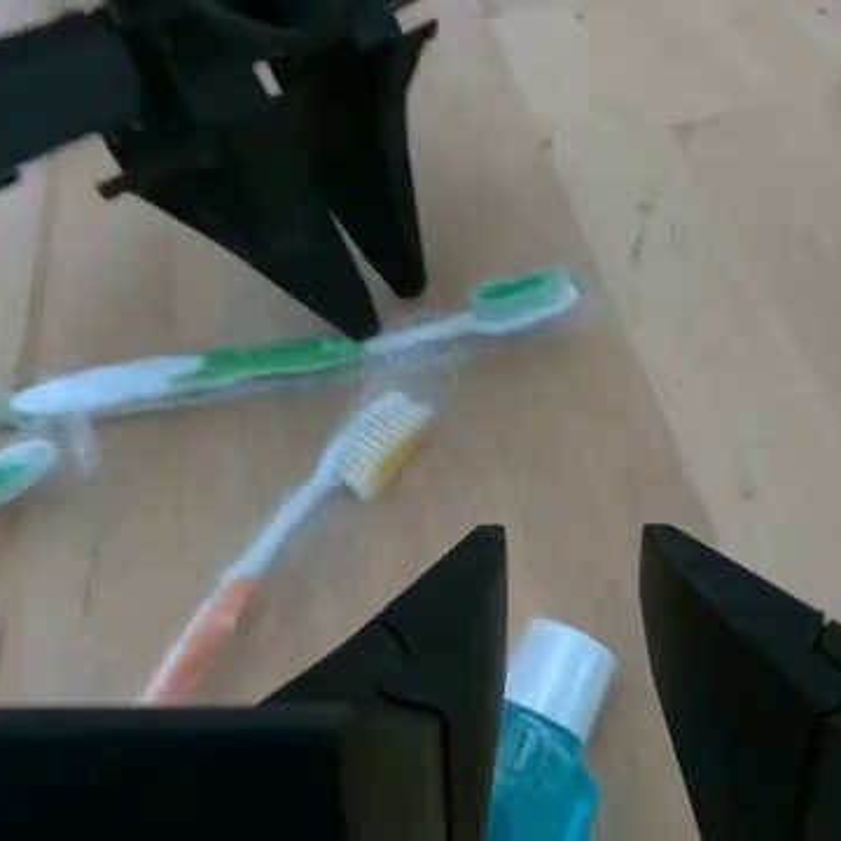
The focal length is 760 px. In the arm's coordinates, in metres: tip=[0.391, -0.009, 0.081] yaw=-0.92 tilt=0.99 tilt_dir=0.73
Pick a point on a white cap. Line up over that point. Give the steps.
White cap: pixel (559, 669)
Where the gripper would land: (584, 683)
Offset right in the image ≈ -0.005 m
Offset up in the image ≈ 0.002 m
Image right, in the arm's axes = (cos(yaw), sin(yaw)) = (cos(-0.92), sin(-0.92)) = (0.606, -0.796)
Image up, in the arm's axes = (-sin(yaw), cos(yaw)) = (0.796, 0.606)
Move = offset right * image right + offset up * image up = -0.005 * (0.606, -0.796) + 0.002 * (0.796, 0.606) = (-0.001, 0.005) m
New position = tip + move = (0.391, -0.009) + (-0.001, 0.005) = (0.390, -0.004) m
Length of the move = sqrt((-0.001)^2 + 0.005^2) = 0.005 m
Lined up already (within 0.02 m)? 0.005 < 0.02, so yes
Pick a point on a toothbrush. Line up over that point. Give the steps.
Toothbrush: pixel (10, 470)
Where the gripper would land: (584, 683)
Offset right in the image ≈ -0.156 m
Offset up in the image ≈ 0.062 m
Image right, in the arm's axes = (cos(yaw), sin(yaw)) = (cos(-0.92), sin(-0.92)) = (0.606, -0.796)
Image up, in the arm's axes = (-sin(yaw), cos(yaw)) = (0.796, 0.606)
Move = offset right * image right + offset up * image up = -0.156 * (0.606, -0.796) + 0.062 * (0.796, 0.606) = (-0.045, 0.162) m
New position = tip + move = (0.391, -0.009) + (-0.045, 0.162) = (0.346, 0.153) m
Length of the move = sqrt((-0.045)^2 + 0.162^2) = 0.168 m
Lined up already (within 0.02 m)? 0.168 >= 0.02, so no
